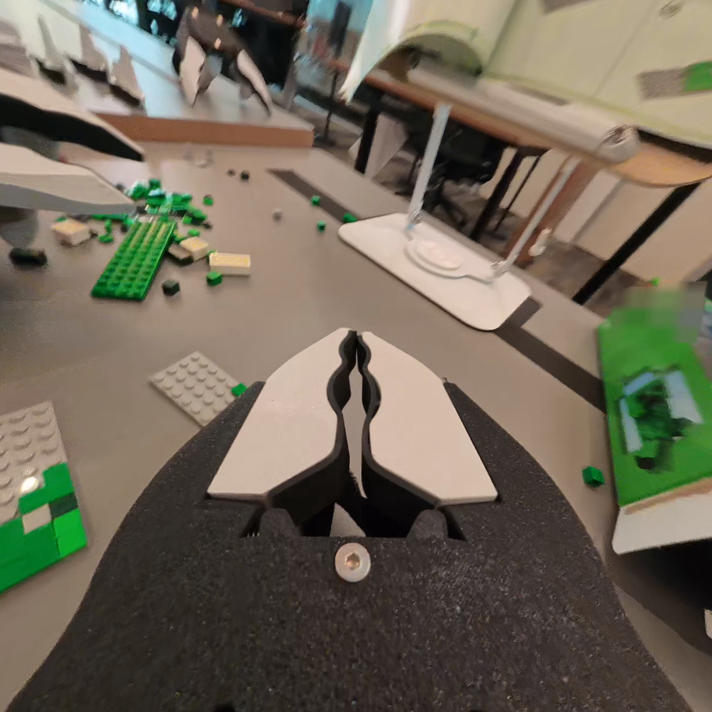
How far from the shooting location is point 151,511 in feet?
0.197

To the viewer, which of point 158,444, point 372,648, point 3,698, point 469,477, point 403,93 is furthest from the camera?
point 403,93

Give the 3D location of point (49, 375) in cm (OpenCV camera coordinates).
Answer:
(-17.0, 1.1, 16.5)

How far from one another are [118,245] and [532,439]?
370 mm

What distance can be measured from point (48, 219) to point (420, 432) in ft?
1.173

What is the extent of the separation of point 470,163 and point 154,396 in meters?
2.457

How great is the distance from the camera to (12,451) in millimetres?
135

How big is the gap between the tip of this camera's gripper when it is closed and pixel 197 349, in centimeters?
12.3

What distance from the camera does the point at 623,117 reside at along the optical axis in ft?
0.706

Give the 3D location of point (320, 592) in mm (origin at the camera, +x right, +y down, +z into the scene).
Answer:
(-5, 36, 46)

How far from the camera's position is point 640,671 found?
42mm

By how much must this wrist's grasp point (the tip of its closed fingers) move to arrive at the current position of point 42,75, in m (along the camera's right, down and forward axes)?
(-0.428, -0.373, 0.264)

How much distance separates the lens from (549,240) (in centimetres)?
291.4

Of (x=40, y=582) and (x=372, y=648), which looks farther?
(x=40, y=582)

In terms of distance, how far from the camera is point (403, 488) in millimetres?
66

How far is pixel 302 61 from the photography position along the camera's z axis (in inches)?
160.06

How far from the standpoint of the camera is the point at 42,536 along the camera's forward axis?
0.117 m

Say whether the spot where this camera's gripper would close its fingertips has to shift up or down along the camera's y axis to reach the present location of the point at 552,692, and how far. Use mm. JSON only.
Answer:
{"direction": "down", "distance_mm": 52}

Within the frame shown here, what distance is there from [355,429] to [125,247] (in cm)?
23.6

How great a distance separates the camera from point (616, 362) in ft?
0.948

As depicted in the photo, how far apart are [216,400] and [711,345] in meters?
0.357

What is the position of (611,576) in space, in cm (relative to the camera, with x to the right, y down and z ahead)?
(14.3, 12.3, 16.7)

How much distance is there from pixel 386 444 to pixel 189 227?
0.325 meters

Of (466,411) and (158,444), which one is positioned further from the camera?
(158,444)

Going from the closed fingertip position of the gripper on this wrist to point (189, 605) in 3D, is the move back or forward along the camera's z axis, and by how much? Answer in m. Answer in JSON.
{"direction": "back", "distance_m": 0.099}

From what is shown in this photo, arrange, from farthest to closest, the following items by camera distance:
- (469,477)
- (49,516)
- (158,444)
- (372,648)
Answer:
(158,444)
(49,516)
(469,477)
(372,648)

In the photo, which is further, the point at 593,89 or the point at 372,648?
the point at 593,89
